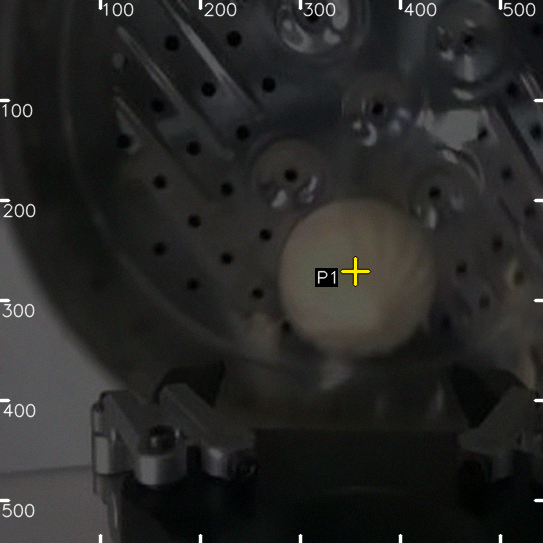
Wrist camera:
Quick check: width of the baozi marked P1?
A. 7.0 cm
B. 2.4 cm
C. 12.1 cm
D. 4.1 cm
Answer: A
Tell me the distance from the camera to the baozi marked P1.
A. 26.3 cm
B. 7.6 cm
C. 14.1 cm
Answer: A
